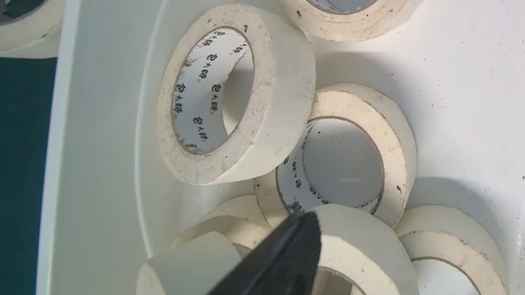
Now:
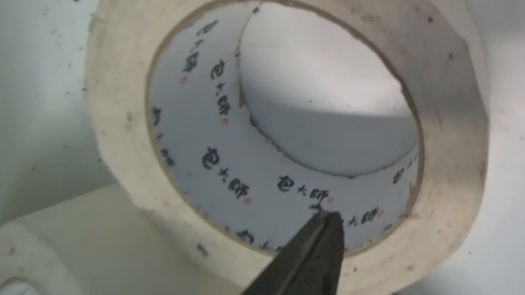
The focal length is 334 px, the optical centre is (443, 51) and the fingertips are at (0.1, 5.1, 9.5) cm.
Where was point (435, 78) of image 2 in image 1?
out of view
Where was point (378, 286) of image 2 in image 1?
[377, 23]
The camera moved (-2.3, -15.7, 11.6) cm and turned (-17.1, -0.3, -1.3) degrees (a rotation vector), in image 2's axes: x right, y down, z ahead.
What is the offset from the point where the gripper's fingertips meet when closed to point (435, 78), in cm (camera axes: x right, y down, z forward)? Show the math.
In image 1: out of view, so can't triangulate
Depth ~ 8.2 cm
Right of the camera = (x - centre x) * depth / focal length = (435 - 443) * 8.2 / 334 = -0.2 cm
Down from the camera = (y - centre y) * depth / focal length = (78 - 51) * 8.2 / 334 = 0.7 cm
From the fingertips = (right, down, depth) - fingertips = (-0.2, 0.7, 8.2) - (0.1, 5.1, 9.5) = (-0.3, -4.4, -1.3) cm
Is that point where the fingertips would close? no
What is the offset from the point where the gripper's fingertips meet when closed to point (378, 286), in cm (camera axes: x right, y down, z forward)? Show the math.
In image 1: (377, 23)
Lens distortion: small
Corrected for the turn = (377, 23) rotated by (17.1, 0.3, 1.3) degrees = (376, -85)
Parallax in y = -85 - 286 = -371 px
Pixels from centre = -85 - 51 = -136 px
Depth = (focal length * move down - pixels from centre * move ahead) / parallax = (334 * (-15.7) - (-136) * 11.6) / (-371) = (-5243.8 - (-1577.6)) / (-371) = -3666.2 / (-371) = 9.9 cm
Right of the camera ~ -1.9 cm
Down from the camera ~ 6.5 cm
From the fingertips = (right, down, depth) - fingertips = (-1.9, 6.5, 9.9) - (0.1, 5.1, 9.5) = (-2.0, 1.4, 0.4) cm
Is that point where the fingertips would close? maybe
